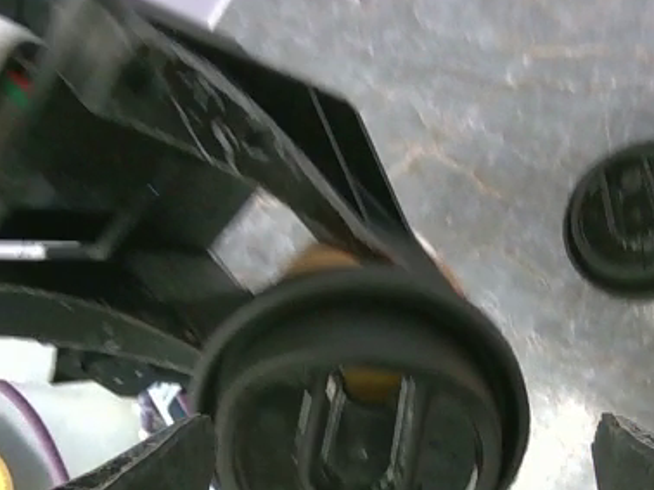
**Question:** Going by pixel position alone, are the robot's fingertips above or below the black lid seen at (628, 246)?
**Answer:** below

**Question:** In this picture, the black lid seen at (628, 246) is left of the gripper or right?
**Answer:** right

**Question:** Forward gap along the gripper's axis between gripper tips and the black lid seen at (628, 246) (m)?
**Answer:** 0.187

